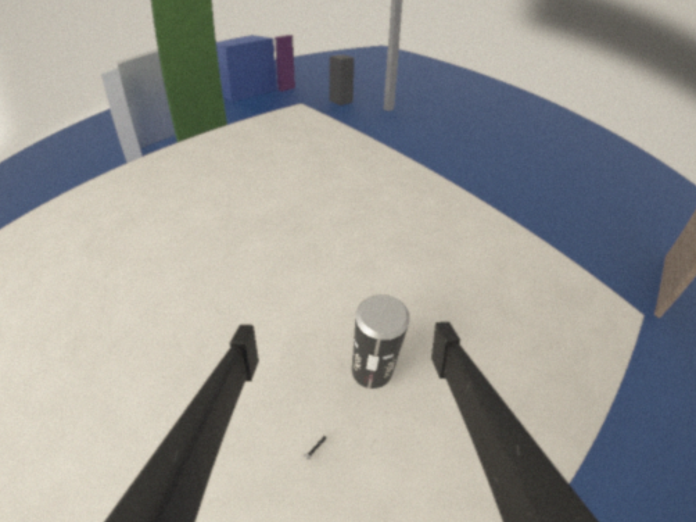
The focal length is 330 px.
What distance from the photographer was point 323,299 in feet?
1.620

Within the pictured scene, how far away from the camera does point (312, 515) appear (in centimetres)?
28.6

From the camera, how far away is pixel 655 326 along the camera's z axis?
1157 mm

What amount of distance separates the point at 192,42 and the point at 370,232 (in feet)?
3.798

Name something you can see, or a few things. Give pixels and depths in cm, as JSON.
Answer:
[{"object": "can", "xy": [377, 339], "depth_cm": 30.3}, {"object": "bolt", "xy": [315, 447], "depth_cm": 33.7}]

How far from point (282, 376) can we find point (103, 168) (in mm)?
2604

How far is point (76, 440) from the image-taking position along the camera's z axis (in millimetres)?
299

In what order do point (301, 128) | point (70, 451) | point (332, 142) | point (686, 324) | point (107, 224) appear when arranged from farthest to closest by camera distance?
point (686, 324) > point (301, 128) > point (332, 142) > point (107, 224) > point (70, 451)

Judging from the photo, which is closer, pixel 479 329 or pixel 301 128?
pixel 479 329

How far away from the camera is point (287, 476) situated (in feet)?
1.039

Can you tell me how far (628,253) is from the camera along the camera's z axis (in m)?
1.522

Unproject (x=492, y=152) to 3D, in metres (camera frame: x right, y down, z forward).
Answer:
(1.098, -0.808, 2.259)

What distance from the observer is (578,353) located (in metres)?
0.418

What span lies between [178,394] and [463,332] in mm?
401

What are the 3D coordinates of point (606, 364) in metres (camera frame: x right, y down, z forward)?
(0.405, 0.171, 0.399)

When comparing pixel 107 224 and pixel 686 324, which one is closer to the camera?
pixel 107 224

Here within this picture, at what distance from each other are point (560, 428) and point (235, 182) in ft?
2.495

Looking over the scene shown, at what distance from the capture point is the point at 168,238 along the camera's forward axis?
57.5 cm
